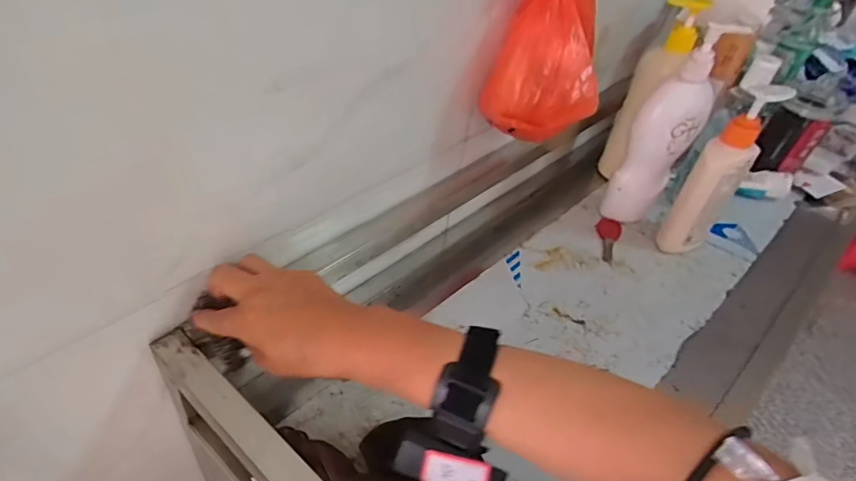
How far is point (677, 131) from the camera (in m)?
0.554
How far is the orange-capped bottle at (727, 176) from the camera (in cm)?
56.2
